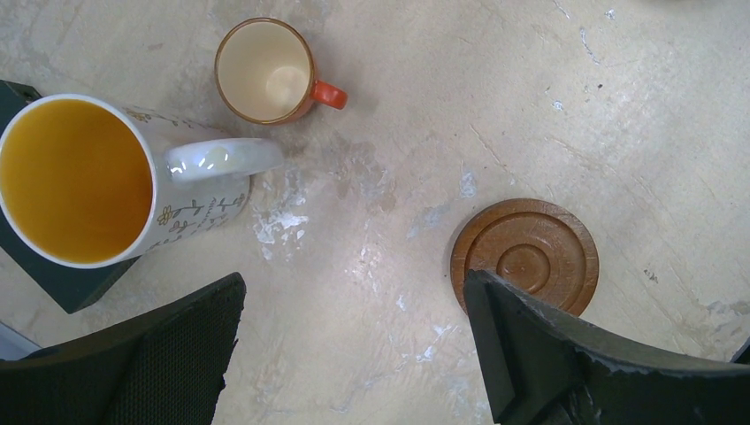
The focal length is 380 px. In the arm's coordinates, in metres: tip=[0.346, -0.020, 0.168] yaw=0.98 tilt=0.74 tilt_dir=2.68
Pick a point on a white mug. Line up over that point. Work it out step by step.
White mug: at (123, 176)
Spot straight below the gripper: (391, 229)
Gap right in the image: about -0.187 m
Gap up in the image: about 0.040 m
Image right, in the arm's axes = (cos(yaw), sin(yaw)) = (cos(0.98), sin(0.98)) = (0.557, 0.830)
Image up, in the arm's axes = (-sin(yaw), cos(yaw)) = (-0.830, 0.557)
Move = gap right * image right + gap up * image up = -0.187 * (0.557, 0.830) + 0.040 * (-0.830, 0.557) = (-0.137, -0.133) m
New position = tip + move = (0.346, -0.020) + (-0.137, -0.133) = (0.209, -0.153) m
Length of the move = sqrt((-0.137)^2 + (-0.133)^2) = 0.191 m
Already lined up (within 0.02 m)? 0.191 >= 0.02, so no
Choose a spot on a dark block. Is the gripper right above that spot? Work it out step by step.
Dark block: at (76, 287)
Spot straight below the gripper: (391, 229)
Gap right in the image: about -0.249 m
Gap up in the image: about -0.048 m
Image right, in the arm's axes = (cos(yaw), sin(yaw)) = (cos(0.98), sin(0.98)) = (0.557, 0.830)
Image up, in the arm's axes = (-sin(yaw), cos(yaw)) = (-0.830, 0.557)
Move = gap right * image right + gap up * image up = -0.249 * (0.557, 0.830) + (-0.048) * (-0.830, 0.557) = (-0.099, -0.233) m
New position = tip + move = (0.346, -0.020) + (-0.099, -0.233) = (0.247, -0.253) m
Length of the move = sqrt((-0.099)^2 + (-0.233)^2) = 0.253 m
Lined up (within 0.02 m)? 0.253 >= 0.02, so no
